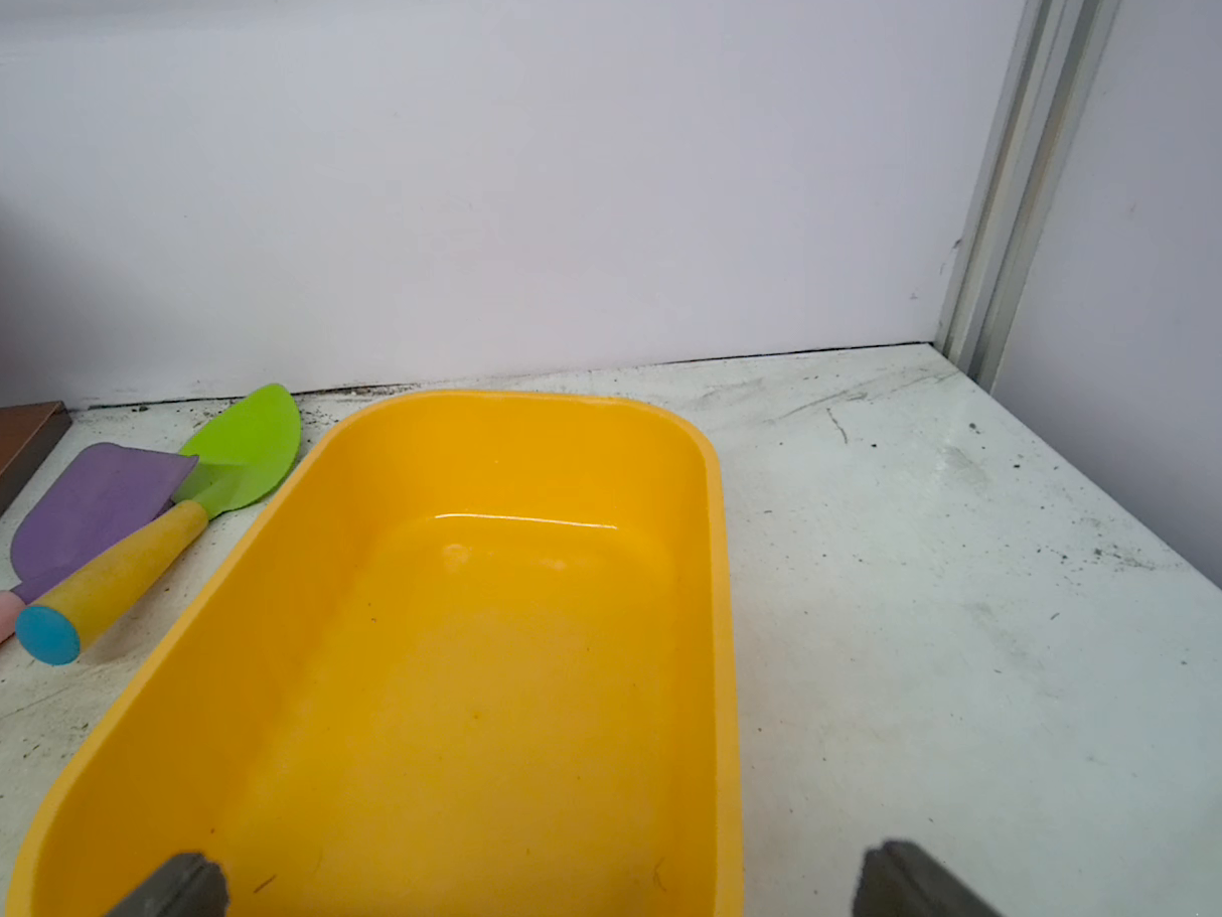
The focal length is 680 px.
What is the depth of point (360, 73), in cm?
37.5
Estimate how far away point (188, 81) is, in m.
0.372
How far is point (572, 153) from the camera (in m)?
0.403
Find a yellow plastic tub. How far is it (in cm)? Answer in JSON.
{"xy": [429, 714], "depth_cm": 26.0}
